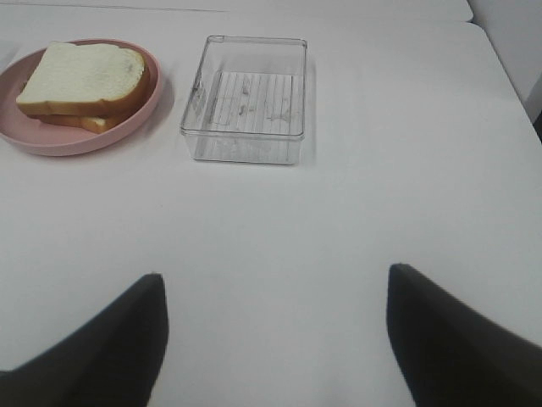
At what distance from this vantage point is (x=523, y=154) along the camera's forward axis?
486 mm

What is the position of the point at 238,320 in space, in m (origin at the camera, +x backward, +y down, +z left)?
(-0.356, 0.112, 0.027)

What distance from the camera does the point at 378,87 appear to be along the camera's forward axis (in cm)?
56.6

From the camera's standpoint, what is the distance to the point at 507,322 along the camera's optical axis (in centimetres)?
35.7

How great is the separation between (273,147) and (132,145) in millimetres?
169

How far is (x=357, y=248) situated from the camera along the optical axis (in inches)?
15.88

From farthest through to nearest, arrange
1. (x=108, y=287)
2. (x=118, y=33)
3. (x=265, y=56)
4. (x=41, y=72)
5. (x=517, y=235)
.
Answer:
(x=118, y=33) > (x=265, y=56) > (x=41, y=72) > (x=517, y=235) > (x=108, y=287)

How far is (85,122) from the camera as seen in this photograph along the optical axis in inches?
19.29

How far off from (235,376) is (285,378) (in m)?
0.039

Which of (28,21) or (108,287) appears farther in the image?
(28,21)

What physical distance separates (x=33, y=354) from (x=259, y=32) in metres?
0.514

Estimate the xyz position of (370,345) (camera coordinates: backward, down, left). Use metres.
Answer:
(-0.343, 0.127, -0.081)

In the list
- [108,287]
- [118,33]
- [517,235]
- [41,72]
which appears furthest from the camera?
[118,33]

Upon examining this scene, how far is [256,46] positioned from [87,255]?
0.337 m

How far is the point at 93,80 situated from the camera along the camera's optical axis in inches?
19.05

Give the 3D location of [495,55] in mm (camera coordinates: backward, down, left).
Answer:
(-613, -190, -324)

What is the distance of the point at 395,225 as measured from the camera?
0.421 m

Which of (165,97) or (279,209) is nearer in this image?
(279,209)

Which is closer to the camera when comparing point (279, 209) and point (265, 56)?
point (279, 209)

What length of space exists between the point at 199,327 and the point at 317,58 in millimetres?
417

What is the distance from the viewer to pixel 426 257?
39.7 centimetres

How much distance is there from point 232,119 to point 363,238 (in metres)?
0.222

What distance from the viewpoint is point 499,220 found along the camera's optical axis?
0.425m
